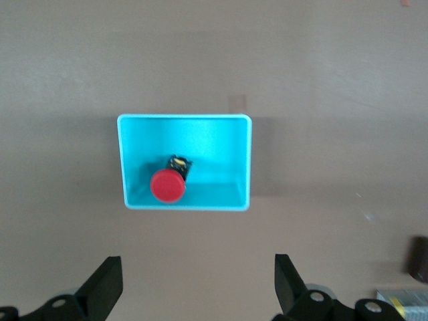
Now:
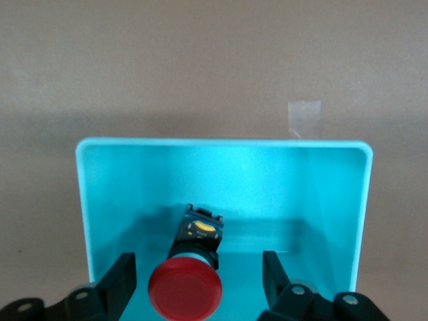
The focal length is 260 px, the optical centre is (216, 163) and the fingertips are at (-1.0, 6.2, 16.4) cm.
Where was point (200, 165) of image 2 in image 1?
[179, 131]
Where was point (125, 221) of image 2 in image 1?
[139, 162]
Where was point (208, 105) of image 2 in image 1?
[182, 98]
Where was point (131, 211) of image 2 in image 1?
[141, 157]
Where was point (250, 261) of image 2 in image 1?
[208, 187]
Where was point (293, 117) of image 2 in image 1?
[230, 103]
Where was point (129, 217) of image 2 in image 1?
[140, 160]
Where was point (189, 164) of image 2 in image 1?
[173, 131]
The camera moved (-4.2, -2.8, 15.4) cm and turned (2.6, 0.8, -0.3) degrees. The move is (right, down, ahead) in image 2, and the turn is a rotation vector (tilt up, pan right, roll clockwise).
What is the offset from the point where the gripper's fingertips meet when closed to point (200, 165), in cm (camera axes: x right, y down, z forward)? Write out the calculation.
Same point in image 1: (179, 131)
Lens distortion: small
Without the rotation = (179, 131) rotated by (-2.6, -0.8, 0.3) degrees = (176, 143)
Parallax in x = 176 - 200 = -24 px
Pixels from centre = 176 - 216 = -40 px
Depth = (focal length · move right - pixels from centre · move ahead) / parallax = (260 · (-4.2) - (-40) · 15.4) / (-24) = (-1092 - (-616)) / (-24) = -476 / (-24) = 19.8 cm
Right of the camera = (x - centre x) · depth / focal length = (200 - 216) · 19.8 / 260 = -1.2 cm
Down from the camera = (y - centre y) · depth / focal length = (165 - 163) · 19.8 / 260 = 0.2 cm
Offset = (right, down, depth) - fingertips = (-1.2, 0.2, 19.8) - (-1.0, 6.2, 16.4) = (-0.2, -6.0, 3.4) cm
Is that point where the fingertips would close? no
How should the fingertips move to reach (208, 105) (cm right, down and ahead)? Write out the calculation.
Same point in image 1: (182, 98)
Lens distortion: small
Without the rotation = (182, 98) rotated by (-2.6, -0.8, 0.3) degrees = (179, 110)
Parallax in x = 179 - 208 = -29 px
Pixels from centre = 179 - 216 = -37 px
Depth = (focal length · move right - pixels from centre · move ahead) / parallax = (260 · (-4.2) - (-37) · 15.4) / (-29) = (-1092 - (-569.8)) / (-29) = -522.2 / (-29) = 18.0 cm
Right of the camera = (x - centre x) · depth / focal length = (208 - 216) · 18.0 / 260 = -0.6 cm
Down from the camera = (y - centre y) · depth / focal length = (105 - 163) · 18.0 / 260 = -4.0 cm
Offset = (right, down, depth) - fingertips = (-0.6, -4.0, 18.0) - (-1.0, 6.2, 16.4) = (0.4, -10.2, 1.6) cm
Is that point where the fingertips would close? no
